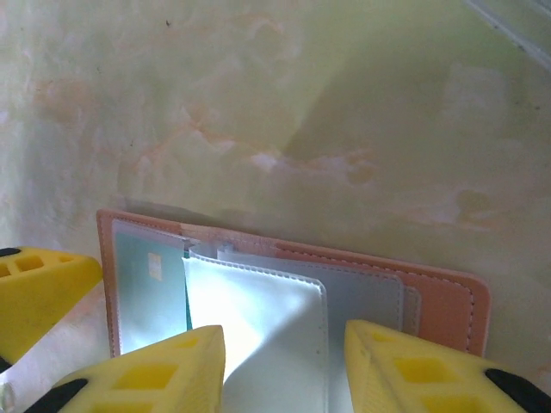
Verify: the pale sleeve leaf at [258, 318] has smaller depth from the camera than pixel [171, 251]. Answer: Yes.
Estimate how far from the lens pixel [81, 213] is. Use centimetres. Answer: 18.5 cm.
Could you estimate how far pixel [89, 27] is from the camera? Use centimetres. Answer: 16.0 cm.
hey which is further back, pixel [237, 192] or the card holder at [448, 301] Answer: Pixel [237, 192].
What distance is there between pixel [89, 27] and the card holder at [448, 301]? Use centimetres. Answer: 19.0 cm.
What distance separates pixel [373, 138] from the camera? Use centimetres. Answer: 9.0 cm.
